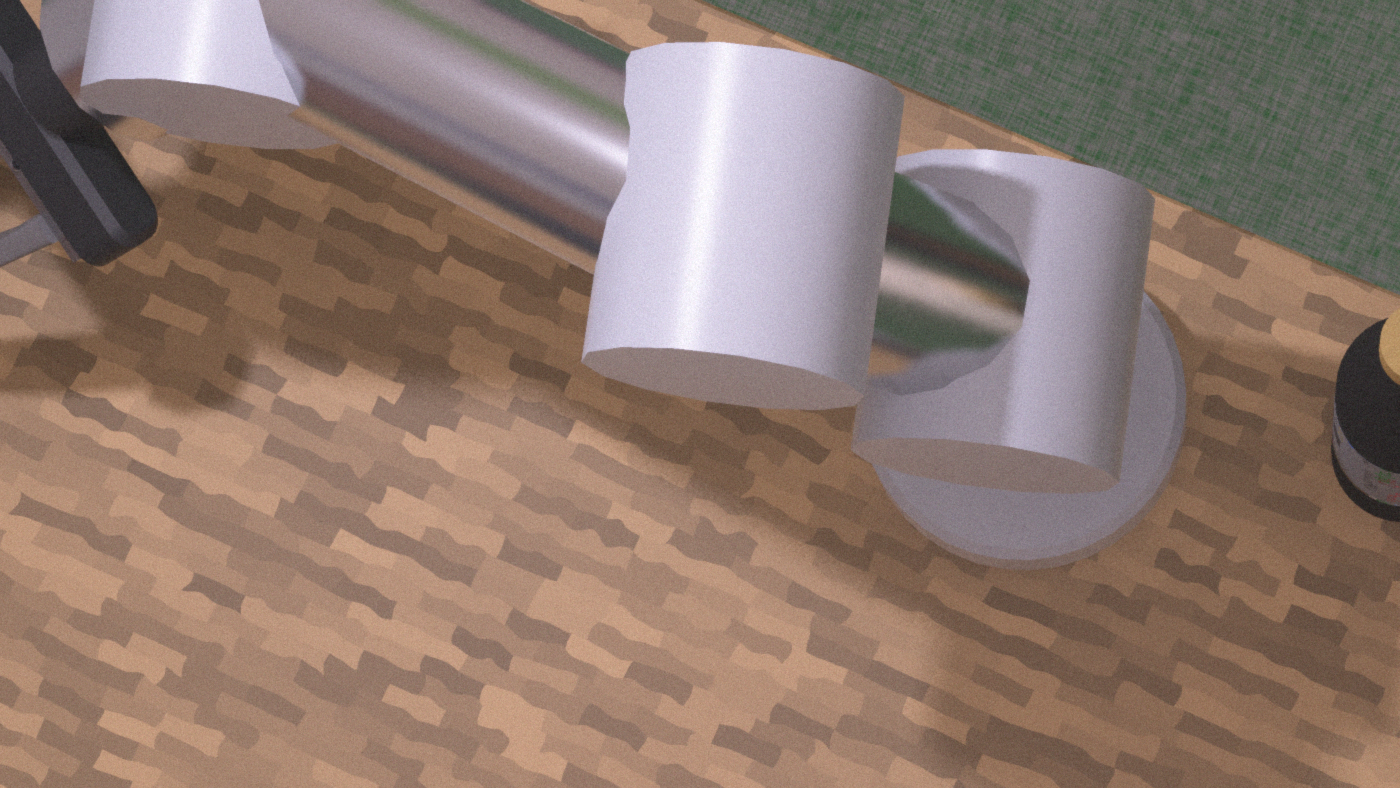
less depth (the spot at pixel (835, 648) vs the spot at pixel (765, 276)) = spot at pixel (765, 276)
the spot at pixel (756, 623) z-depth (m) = 2.10
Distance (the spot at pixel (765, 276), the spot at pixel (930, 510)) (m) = 0.32
